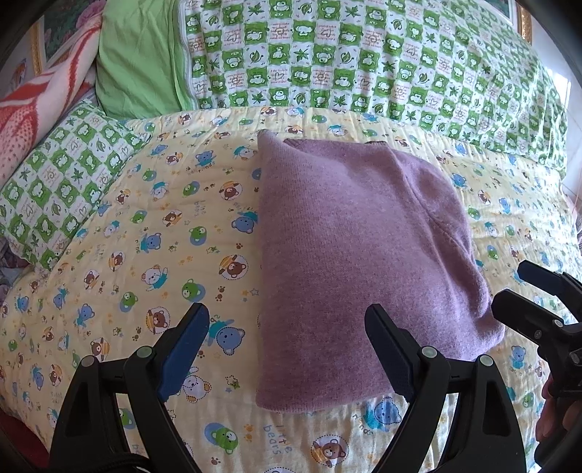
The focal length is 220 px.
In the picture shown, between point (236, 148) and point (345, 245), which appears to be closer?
point (345, 245)

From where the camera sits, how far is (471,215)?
0.883 ft

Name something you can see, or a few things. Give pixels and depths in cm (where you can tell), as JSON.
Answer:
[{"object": "green checked pillow", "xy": [64, 174]}, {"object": "green checked quilt", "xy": [364, 61], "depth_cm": 27.8}, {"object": "small purple knit sweater", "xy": [356, 255], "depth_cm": 15.1}, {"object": "yellow bear-print bedspread", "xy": [146, 255], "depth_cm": 23.6}]

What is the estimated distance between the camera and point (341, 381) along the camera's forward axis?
0.406 feet

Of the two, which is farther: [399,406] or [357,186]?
[357,186]

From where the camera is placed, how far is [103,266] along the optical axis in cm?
22.4

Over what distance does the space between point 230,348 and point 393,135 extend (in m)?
0.399

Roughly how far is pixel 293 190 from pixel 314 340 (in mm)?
116

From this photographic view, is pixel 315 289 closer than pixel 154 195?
Yes

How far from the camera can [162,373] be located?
5.7 cm

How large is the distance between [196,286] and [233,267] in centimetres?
4.4

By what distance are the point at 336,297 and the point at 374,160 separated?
0.181 meters

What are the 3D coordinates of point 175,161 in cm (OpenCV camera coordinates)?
(-17.5, -13.1, 30.6)

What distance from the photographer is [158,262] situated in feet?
0.756

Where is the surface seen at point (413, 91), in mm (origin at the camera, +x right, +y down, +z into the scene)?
(244, -294, 307)

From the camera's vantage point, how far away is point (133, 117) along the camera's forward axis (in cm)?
36.2

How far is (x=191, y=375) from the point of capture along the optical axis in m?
0.159

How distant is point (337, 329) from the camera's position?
0.134 metres
